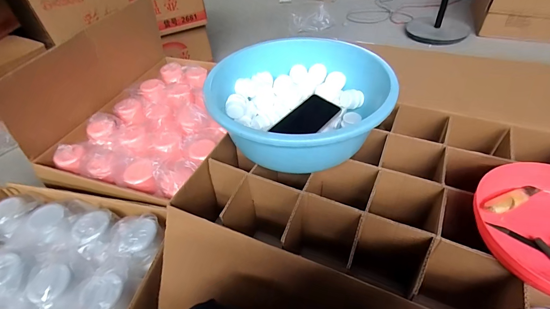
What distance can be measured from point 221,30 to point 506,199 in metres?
1.95

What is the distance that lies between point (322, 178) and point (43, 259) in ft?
1.94

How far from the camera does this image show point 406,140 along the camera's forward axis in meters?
0.63

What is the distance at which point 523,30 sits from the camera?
5.248 feet

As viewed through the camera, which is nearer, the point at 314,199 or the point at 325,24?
the point at 314,199

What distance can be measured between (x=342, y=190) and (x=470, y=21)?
175.2cm

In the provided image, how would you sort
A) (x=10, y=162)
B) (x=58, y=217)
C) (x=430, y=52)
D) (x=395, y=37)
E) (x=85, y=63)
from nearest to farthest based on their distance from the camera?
1. (x=58, y=217)
2. (x=430, y=52)
3. (x=85, y=63)
4. (x=10, y=162)
5. (x=395, y=37)

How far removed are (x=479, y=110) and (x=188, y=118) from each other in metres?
0.81

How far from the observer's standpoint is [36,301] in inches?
21.38

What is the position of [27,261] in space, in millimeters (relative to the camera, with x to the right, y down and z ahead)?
(-493, 212, 591)

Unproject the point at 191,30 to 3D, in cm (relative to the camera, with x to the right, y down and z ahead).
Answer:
(-39.1, -57.7, 138.6)

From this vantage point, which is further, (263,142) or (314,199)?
(314,199)

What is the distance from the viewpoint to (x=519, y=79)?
2.278 ft

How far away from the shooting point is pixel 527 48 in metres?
1.43

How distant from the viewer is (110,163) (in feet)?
2.55

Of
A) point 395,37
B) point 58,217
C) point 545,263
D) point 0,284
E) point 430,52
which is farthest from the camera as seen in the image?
point 395,37

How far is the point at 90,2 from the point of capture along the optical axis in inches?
44.70

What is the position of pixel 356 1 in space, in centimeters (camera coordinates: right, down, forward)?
(61.6, -116.3, 225.4)

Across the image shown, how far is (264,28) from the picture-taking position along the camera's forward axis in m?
1.91

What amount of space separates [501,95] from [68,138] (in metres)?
1.14

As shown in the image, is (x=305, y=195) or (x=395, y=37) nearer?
(x=305, y=195)

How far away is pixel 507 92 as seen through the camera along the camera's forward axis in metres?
0.71

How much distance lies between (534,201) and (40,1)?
4.892 ft
